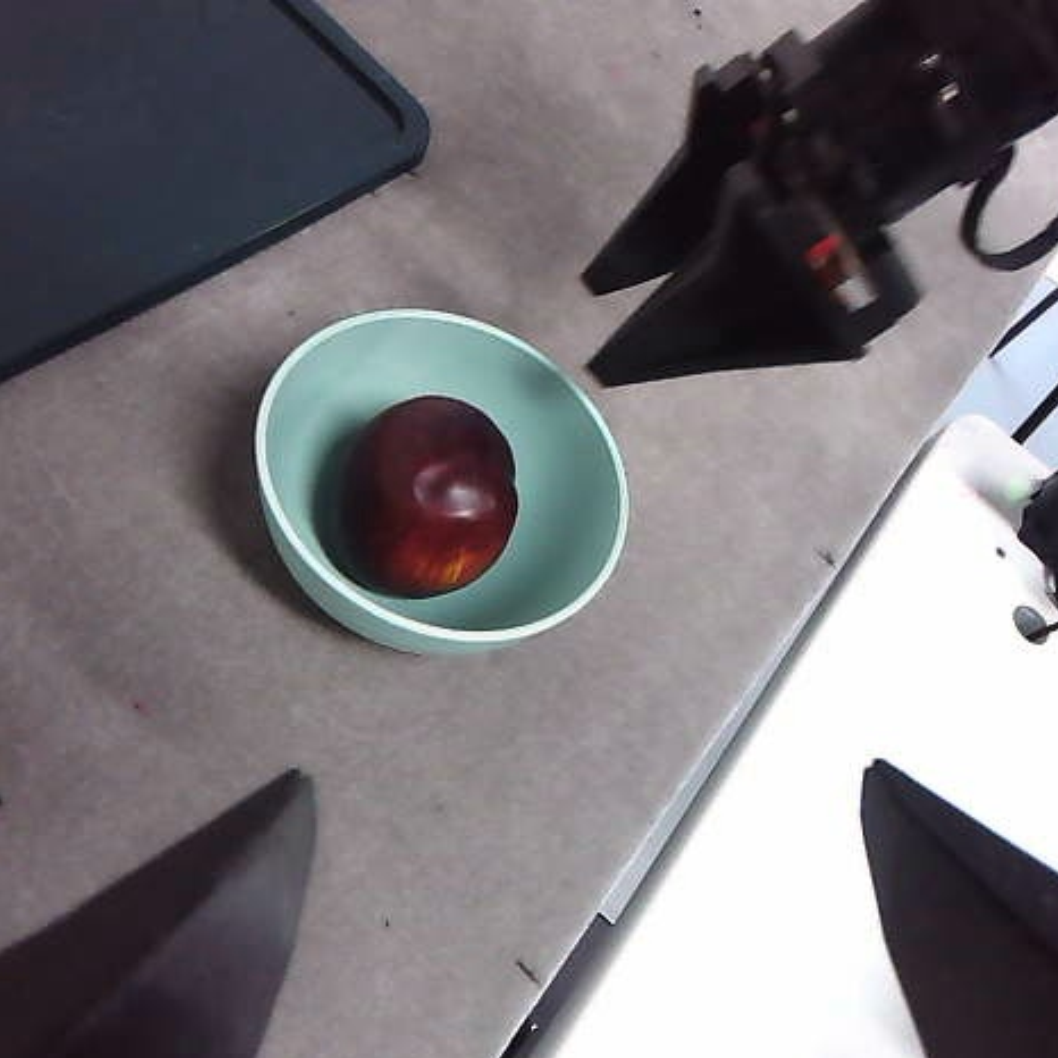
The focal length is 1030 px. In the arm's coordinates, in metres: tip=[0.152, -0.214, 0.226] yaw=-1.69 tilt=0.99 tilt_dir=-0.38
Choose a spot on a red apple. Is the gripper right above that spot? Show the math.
Red apple: at (430, 500)
Where the gripper would land: (324, 1047)
Gap right in the picture: about 0.003 m
Gap up in the picture: about 0.144 m
Picture right, in the arm's axes = (cos(yaw), sin(yaw)) = (cos(-1.69), sin(-1.69)) = (-0.119, -0.993)
Picture up, in the arm's axes = (-sin(yaw), cos(yaw)) = (0.993, -0.119)
Move = gap right * picture right + gap up * picture up = 0.003 * (-0.119, -0.993) + 0.144 * (0.993, -0.119) = (0.143, -0.020) m
Target = tip + move = (0.152, -0.214) + (0.143, -0.020) = (0.295, -0.234) m
Length of the move = sqrt(0.143^2 + (-0.020)^2) = 0.144 m
Lined up (within 0.02 m)? 0.144 >= 0.02, so no
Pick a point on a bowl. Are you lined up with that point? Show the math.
Bowl: at (371, 362)
Where the gripper would land: (324, 1047)
Gap right in the picture: about -0.020 m (measured parallel to the ground, though from here the point appears right of the landing spot)
Gap up in the picture: about 0.208 m
Picture right, in the arm's axes = (cos(yaw), sin(yaw)) = (cos(-1.69), sin(-1.69)) = (-0.119, -0.993)
Picture up, in the arm's axes = (-sin(yaw), cos(yaw)) = (0.993, -0.119)
Move = gap right * picture right + gap up * picture up = -0.020 * (-0.119, -0.993) + 0.208 * (0.993, -0.119) = (0.209, -0.005) m
Target = tip + move = (0.152, -0.214) + (0.209, -0.005) = (0.361, -0.219) m
Length of the move = sqrt(0.209^2 + (-0.005)^2) = 0.209 m
Lined up (within 0.02 m)? 0.209 >= 0.02, so no
